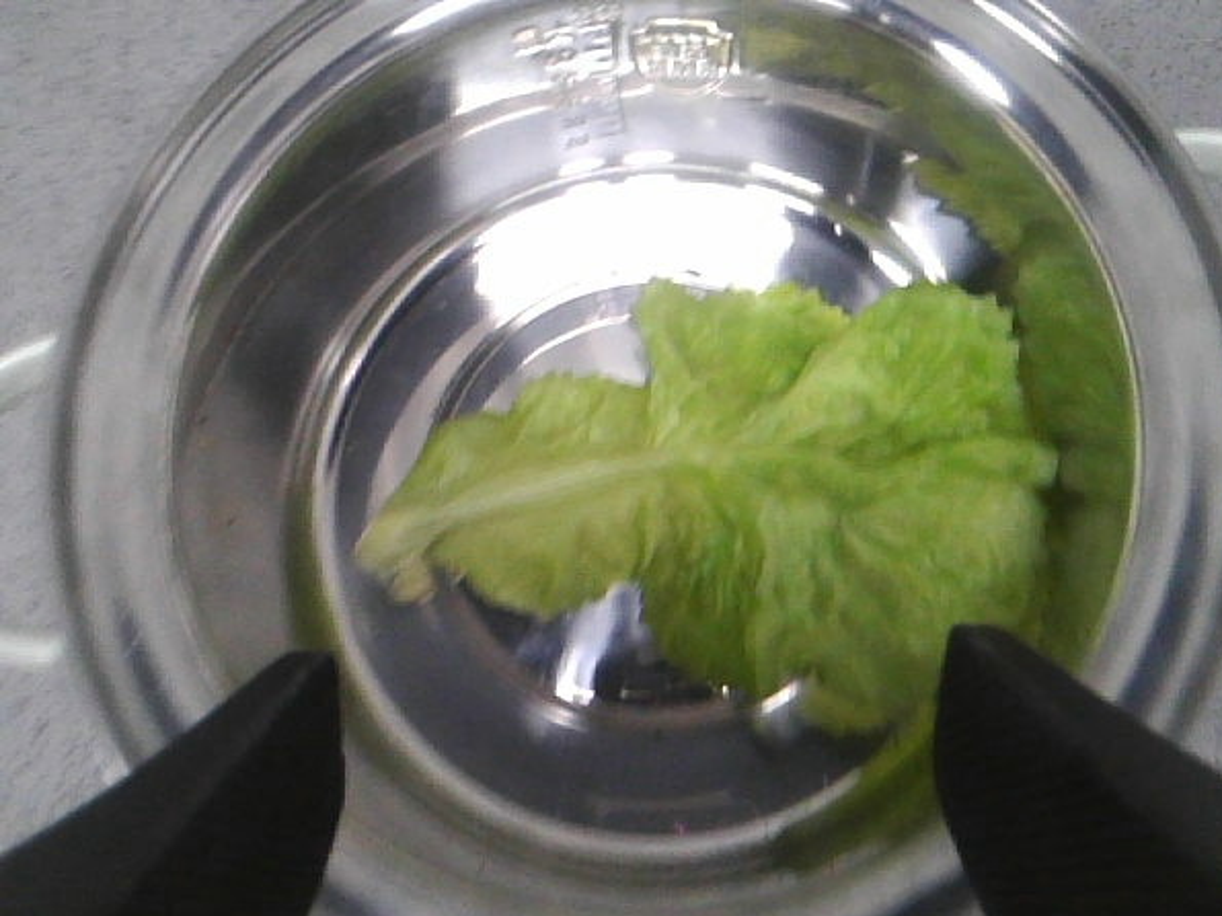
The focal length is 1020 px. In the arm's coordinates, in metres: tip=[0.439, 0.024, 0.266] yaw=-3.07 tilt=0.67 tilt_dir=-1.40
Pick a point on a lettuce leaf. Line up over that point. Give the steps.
Lettuce leaf: at (818, 481)
Spot straight below the gripper: (660, 729)
Error right in the picture ≈ 0.038 m
Error up in the picture ≈ 0.057 m
Picture right, in the arm's axes = (cos(yaw), sin(yaw)) = (cos(-3.07), sin(-3.07)) = (-0.997, -0.072)
Picture up, in the arm's axes = (-sin(yaw), cos(yaw)) = (0.072, -0.997)
Move = error right × picture right + error up × picture up = 0.038 × (-0.997, -0.072) + 0.057 × (0.072, -0.997) = (-0.034, -0.060) m
Goal = tip + move = (0.439, 0.024) + (-0.034, -0.060) = (0.405, -0.036) m
Length of the move = √((-0.034)² + (-0.060)²) = 0.069 m
Lined up to begin with (within 0.02 m)? 0.069 ≥ 0.02, so no
